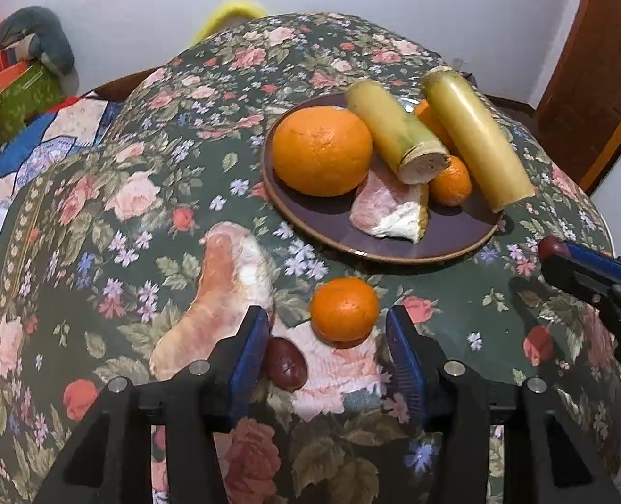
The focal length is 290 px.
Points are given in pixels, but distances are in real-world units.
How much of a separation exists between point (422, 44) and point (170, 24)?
4.240ft

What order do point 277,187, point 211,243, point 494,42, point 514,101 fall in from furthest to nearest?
point 514,101
point 494,42
point 277,187
point 211,243

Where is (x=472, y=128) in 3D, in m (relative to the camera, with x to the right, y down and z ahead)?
(0.105, -0.080, 0.156)

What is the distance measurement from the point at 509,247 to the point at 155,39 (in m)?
1.514

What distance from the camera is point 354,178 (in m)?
0.171

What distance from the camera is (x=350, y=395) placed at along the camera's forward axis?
0.399 ft

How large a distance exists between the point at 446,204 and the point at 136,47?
150.4 cm

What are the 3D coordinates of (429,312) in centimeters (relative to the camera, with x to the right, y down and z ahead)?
(6.5, 3.4, 14.8)

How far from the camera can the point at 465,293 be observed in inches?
6.02

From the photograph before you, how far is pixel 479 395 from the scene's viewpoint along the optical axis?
60 millimetres

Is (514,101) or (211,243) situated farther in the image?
(514,101)

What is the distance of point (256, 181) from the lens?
196mm

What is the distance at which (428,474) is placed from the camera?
3.69 inches

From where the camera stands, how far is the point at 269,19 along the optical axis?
43.9cm

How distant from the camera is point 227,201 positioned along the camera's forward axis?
185 millimetres

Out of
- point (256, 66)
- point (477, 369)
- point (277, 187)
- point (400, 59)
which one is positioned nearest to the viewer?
point (477, 369)

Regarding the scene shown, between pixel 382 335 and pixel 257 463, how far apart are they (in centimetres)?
8.9

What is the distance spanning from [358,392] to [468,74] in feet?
5.504

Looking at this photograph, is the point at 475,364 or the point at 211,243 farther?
the point at 211,243

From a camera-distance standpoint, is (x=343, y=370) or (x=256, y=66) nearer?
(x=343, y=370)

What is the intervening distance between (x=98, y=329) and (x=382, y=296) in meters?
0.158

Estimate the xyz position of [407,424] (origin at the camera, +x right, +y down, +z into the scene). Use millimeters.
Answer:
(42, 79, 110)

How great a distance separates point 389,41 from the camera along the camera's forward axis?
0.461 m
